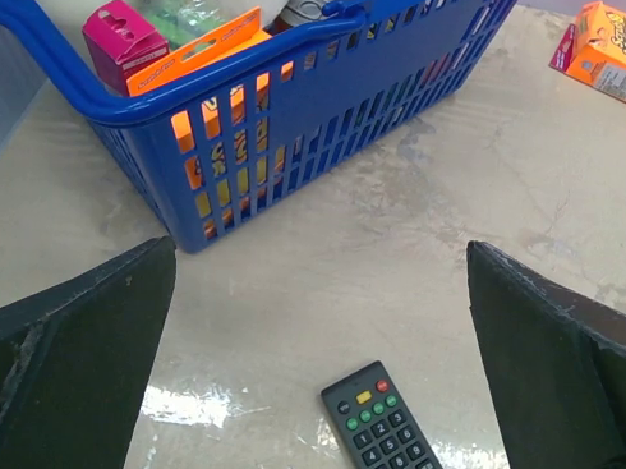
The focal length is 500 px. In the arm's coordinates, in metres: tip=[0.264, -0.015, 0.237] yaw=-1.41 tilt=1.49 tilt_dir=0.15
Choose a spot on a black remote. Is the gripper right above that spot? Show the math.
Black remote: pixel (373, 423)
Where the gripper would land: (289, 414)
Error right in the picture: about 0.052 m
Error up in the picture: about -0.007 m
Picture right, in the arm's axes = (cos(yaw), sin(yaw)) = (cos(-1.41), sin(-1.41)) = (0.160, -0.987)
Picture up, in the arm's axes = (-sin(yaw), cos(yaw)) = (0.987, 0.160)
Move = error right * picture right + error up * picture up = 0.052 * (0.160, -0.987) + (-0.007) * (0.987, 0.160) = (0.001, -0.052) m
Target = tip + move = (0.264, -0.015) + (0.001, -0.052) = (0.265, -0.067) m
Distance to move = sqrt(0.001^2 + (-0.052)^2) = 0.052 m
Lined up (within 0.02 m)? 0.052 >= 0.02, so no
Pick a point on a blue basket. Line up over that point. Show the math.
Blue basket: pixel (394, 53)
Where the gripper would land: (289, 414)
Error right in the picture: about 0.053 m
Error up in the picture: about 0.201 m
Picture right, in the arm's axes = (cos(yaw), sin(yaw)) = (cos(-1.41), sin(-1.41)) = (0.160, -0.987)
Picture up, in the arm's axes = (-sin(yaw), cos(yaw)) = (0.987, 0.160)
Move = error right * picture right + error up * picture up = 0.053 * (0.160, -0.987) + 0.201 * (0.987, 0.160) = (0.207, -0.020) m
Target = tip + move = (0.264, -0.015) + (0.207, -0.020) = (0.471, -0.035) m
Distance to move = sqrt(0.207^2 + (-0.020)^2) = 0.208 m
Lined up before moving (within 0.02 m)? 0.208 >= 0.02, so no
